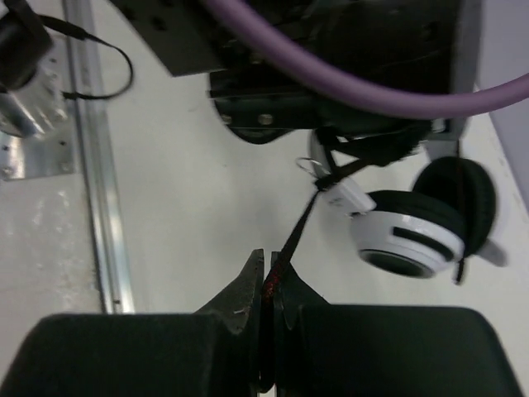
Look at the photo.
(1) Tell me the along-axis distance from the gripper's tips to the headphones.
Solution: 82 millimetres
(2) Must the end effector translate rightward to align with the headphones?
Solution: yes
